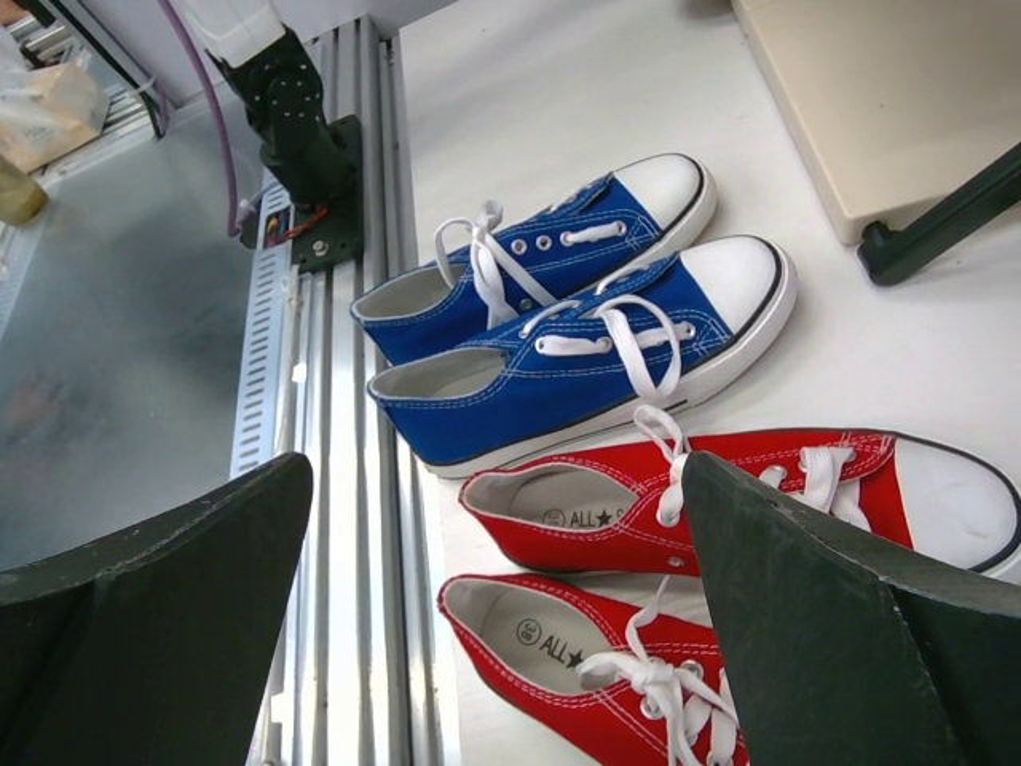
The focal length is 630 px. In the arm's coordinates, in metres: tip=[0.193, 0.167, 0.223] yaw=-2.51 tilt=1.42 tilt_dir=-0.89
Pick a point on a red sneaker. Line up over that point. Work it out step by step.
Red sneaker: at (626, 679)
Going straight down, the gripper lands at: (611, 606)
Offset right in the image ≈ 0.004 m
Offset up in the image ≈ -0.030 m
Image right, in the arm's axes = (cos(yaw), sin(yaw)) = (cos(-2.51), sin(-2.51)) = (-0.807, -0.590)
Image up, in the arm's axes = (-sin(yaw), cos(yaw)) = (0.590, -0.807)
Move = offset right * image right + offset up * image up = 0.004 * (-0.807, -0.590) + (-0.030) * (0.590, -0.807) = (-0.021, 0.022) m
New position = tip + move = (0.193, 0.167) + (-0.021, 0.022) = (0.172, 0.189) m
Length of the move = sqrt((-0.021)^2 + 0.022^2) = 0.030 m
Already lined up (within 0.02 m)? 0.030 >= 0.02, so no
